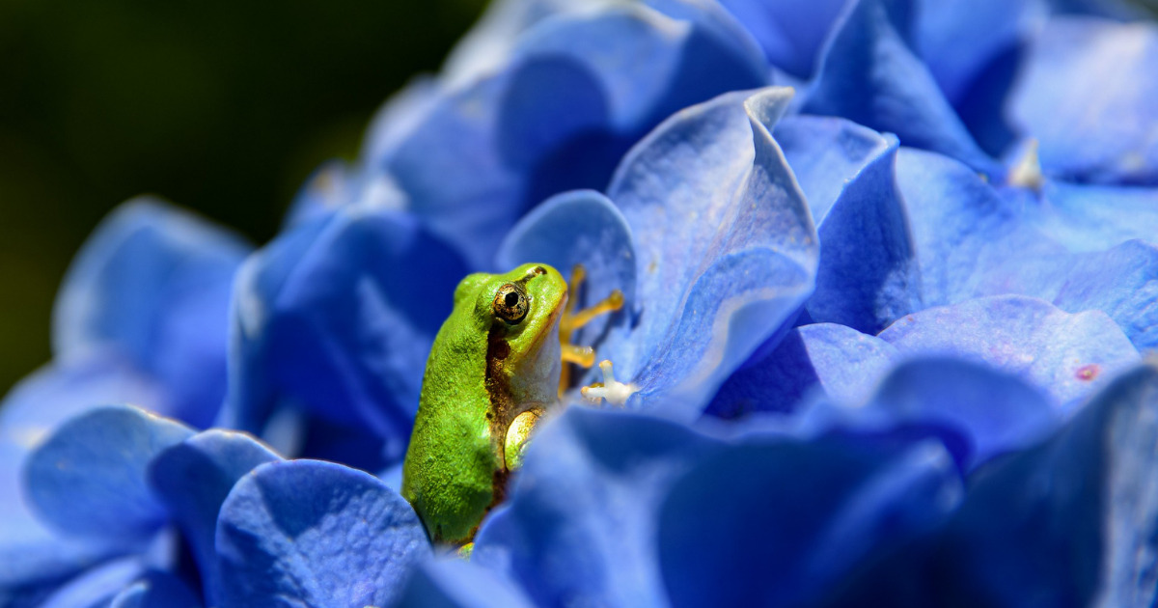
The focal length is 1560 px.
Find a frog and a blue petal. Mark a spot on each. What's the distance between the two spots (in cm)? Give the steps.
Frog: pixel (490, 393), depth ≈ 16.2 cm
Blue petal: pixel (708, 248), depth ≈ 13.6 cm
Difference in the image plane ≈ 2.5 cm
Depth difference = 16.2 − 13.6 = 2.6 cm
Straight-line distance = √(difference in the image plane² + depth difference²) = √(2.5² + 2.6²) = 3.6 cm
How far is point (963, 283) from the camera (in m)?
0.136
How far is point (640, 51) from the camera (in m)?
0.159
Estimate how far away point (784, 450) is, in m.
0.109
